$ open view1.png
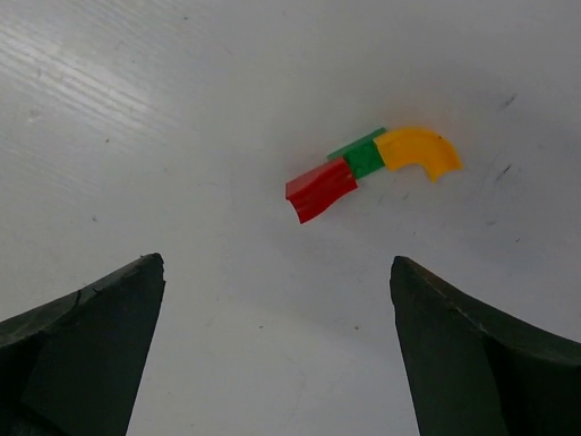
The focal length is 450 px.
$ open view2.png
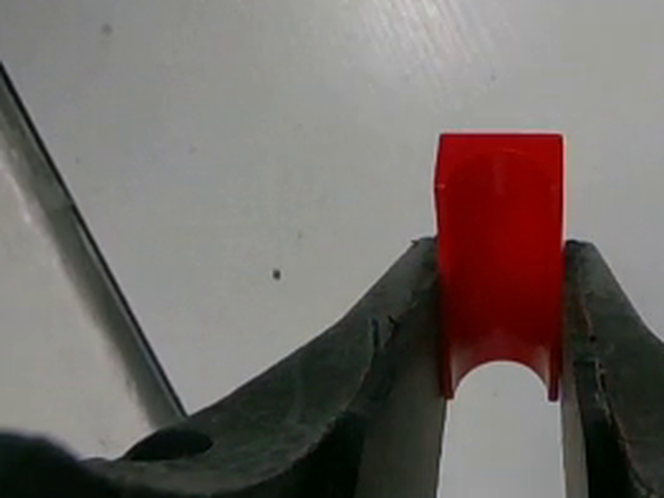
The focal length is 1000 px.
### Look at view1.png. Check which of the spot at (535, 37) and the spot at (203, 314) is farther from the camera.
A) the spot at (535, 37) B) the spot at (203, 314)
B) the spot at (203, 314)

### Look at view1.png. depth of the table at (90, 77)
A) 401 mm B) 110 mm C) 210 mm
C) 210 mm

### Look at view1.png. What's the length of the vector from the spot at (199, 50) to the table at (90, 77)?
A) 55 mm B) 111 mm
A) 55 mm

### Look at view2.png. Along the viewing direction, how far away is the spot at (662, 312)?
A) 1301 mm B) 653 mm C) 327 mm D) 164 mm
C) 327 mm

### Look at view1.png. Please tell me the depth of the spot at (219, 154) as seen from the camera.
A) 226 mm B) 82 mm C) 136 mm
A) 226 mm

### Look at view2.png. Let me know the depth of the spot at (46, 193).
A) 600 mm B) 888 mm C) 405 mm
C) 405 mm

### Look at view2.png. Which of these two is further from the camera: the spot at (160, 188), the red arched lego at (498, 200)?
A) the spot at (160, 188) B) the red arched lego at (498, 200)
A) the spot at (160, 188)

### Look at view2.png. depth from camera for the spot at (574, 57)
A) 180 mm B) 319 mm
B) 319 mm

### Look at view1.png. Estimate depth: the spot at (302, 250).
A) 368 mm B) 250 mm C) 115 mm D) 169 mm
B) 250 mm

